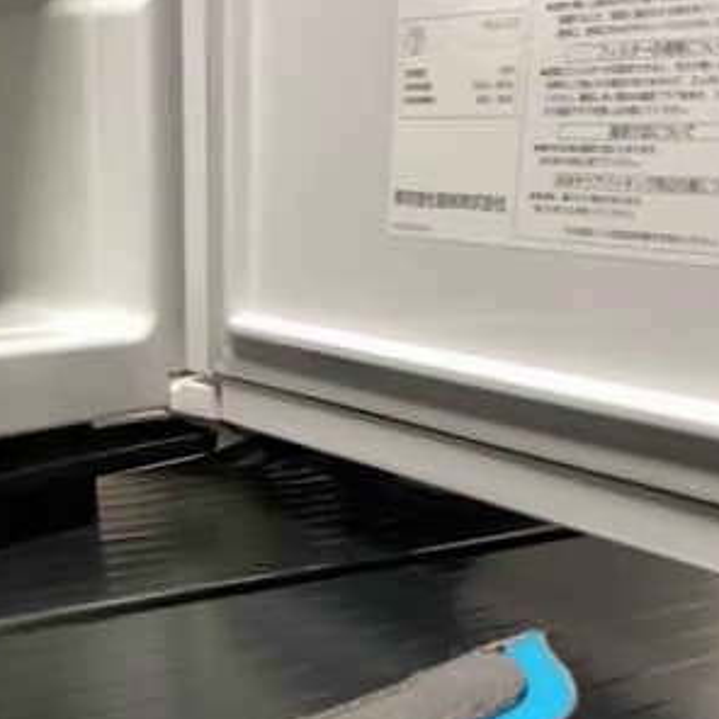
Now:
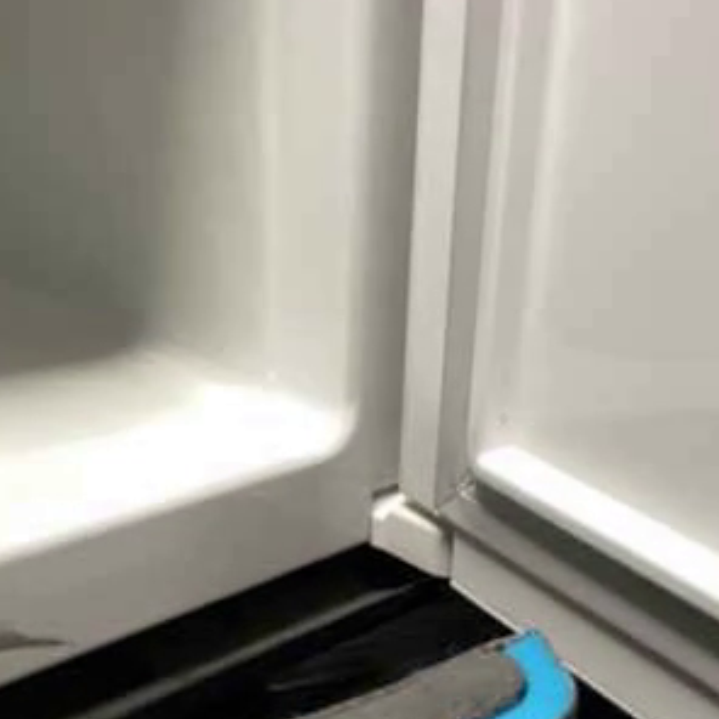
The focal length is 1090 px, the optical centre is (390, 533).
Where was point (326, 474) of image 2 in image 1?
[140, 358]
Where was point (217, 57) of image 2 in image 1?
[60, 100]
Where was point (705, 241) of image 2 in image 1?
[331, 168]
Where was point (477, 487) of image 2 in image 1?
[233, 342]
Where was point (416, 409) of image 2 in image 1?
[194, 308]
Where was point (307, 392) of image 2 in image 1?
[124, 304]
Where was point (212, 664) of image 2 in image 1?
[69, 460]
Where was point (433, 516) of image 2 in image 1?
[208, 377]
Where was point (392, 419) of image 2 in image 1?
[179, 321]
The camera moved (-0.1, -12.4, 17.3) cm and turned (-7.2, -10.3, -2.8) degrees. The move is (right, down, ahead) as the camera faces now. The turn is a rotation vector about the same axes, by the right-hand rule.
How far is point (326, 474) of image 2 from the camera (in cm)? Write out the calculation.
Match in image 1: (140, 358)
Lens distortion: small
With the camera's turn undone = (140, 358) rotated by (7.2, 10.3, 2.8) degrees = (348, 212)
Shift in y = 212 − 474 = -262 px
Pixels from centre = 212 − 533 = -321 px
Depth = (focal length × move down − pixels from centre × move ahead) / shift = (1090 × (-12.4) − (-321) × 17.3) / (-262) = (-13516 − (-5553.3)) / (-262) = -7962.7 / (-262) = 30.4 cm
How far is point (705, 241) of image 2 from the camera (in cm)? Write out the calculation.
Match in image 1: (331, 168)
Lens distortion: small
With the camera's turn undone = (331, 168) rotated by (7.2, 10.3, 2.8) degrees = (553, 6)
Shift in y = 6 − 241 = -235 px
Pixels from centre = 6 − 533 = -527 px
Depth = (focal length × move down − pixels from centre × move ahead) / shift = (1090 × (-12.4) − (-527) × 17.3) / (-235) = (-13516 − (-9117.1)) / (-235) = -4398.9 / (-235) = 18.7 cm
